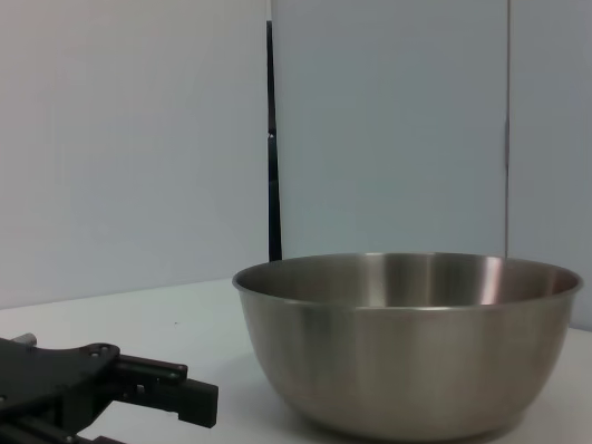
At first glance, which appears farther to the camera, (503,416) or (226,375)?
(226,375)

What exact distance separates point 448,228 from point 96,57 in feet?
1.546

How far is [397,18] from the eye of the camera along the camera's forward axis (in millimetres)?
783

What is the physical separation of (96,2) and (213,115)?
206 mm

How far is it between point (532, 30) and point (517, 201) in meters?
0.166

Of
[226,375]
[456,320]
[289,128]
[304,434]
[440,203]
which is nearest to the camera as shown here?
[456,320]

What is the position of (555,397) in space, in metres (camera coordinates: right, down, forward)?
(0.181, 0.122, 0.473)

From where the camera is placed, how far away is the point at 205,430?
42.0 cm

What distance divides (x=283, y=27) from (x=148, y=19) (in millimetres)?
186

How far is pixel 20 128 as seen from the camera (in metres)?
0.793

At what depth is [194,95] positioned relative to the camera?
0.918 metres

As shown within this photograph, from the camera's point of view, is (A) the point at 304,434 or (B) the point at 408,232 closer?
(A) the point at 304,434

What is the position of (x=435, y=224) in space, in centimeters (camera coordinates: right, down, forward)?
(16.0, 0.3, 77.5)

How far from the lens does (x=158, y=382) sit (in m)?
0.343

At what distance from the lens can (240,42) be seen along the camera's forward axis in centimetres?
94.9

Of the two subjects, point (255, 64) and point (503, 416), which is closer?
point (503, 416)

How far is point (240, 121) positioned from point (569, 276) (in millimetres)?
612

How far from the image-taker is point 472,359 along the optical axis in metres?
0.358

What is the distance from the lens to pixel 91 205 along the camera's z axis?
0.855m

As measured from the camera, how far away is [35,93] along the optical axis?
0.798m

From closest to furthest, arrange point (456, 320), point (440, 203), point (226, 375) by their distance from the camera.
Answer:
point (456, 320), point (226, 375), point (440, 203)

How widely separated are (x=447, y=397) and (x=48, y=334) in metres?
0.456

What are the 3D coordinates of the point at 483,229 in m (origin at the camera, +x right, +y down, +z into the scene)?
(0.201, 0.008, 0.727)
